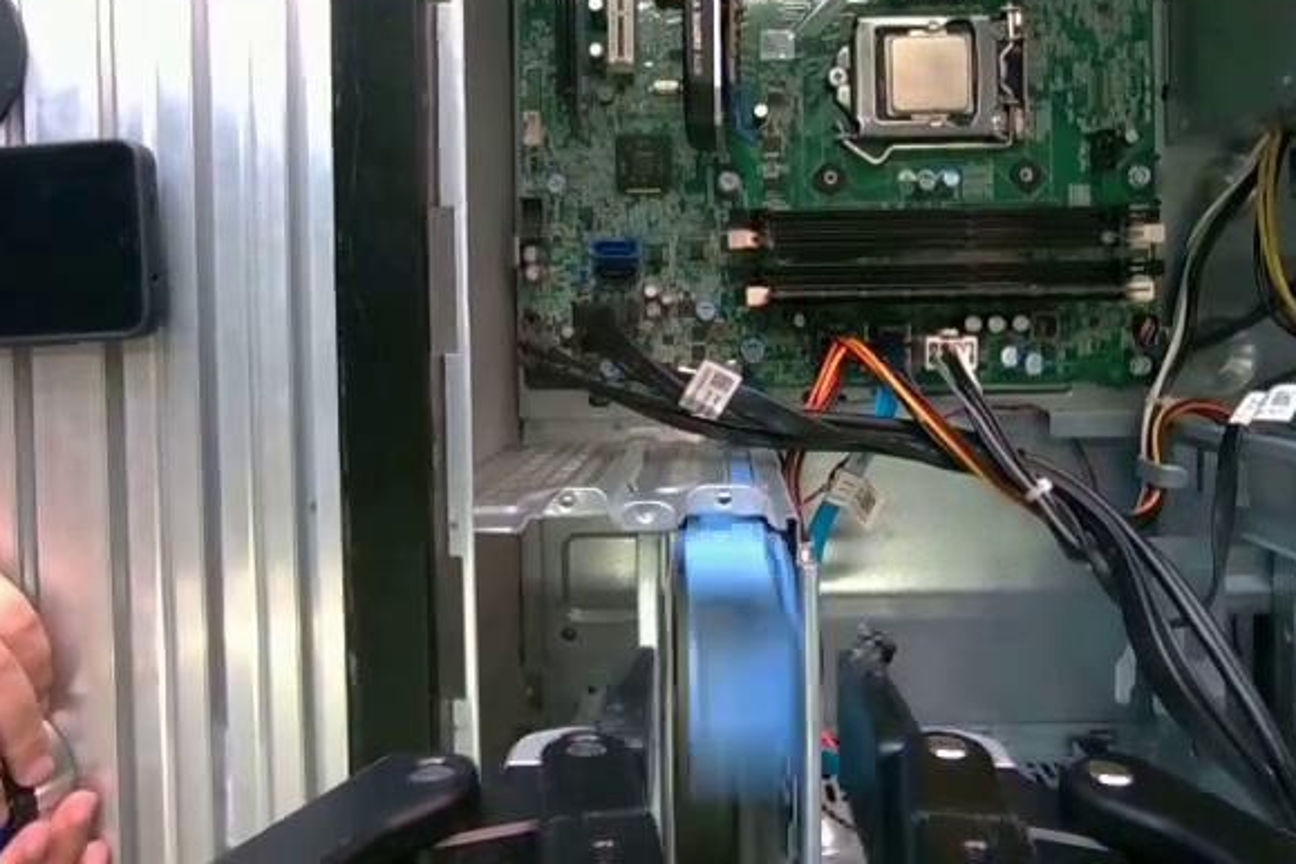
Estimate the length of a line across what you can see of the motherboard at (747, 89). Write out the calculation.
Physical size ≈ 24.4 cm
Edge pixels: (518, 89), (1156, 89)
Apparent size = 1156 - 518 = 638 px
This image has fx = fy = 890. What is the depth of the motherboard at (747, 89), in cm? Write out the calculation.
Distance from the camera = focal length * physical size / apparent size = 890 * 24.4 / 638 = 34.0 cm
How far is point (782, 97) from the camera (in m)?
0.338
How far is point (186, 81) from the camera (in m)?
0.360
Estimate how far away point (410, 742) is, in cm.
18.7
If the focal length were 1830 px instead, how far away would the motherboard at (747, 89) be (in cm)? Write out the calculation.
Distance from the camera = focal length * physical size / apparent size = 1830 * 24.4 / 638 = 70.0 cm
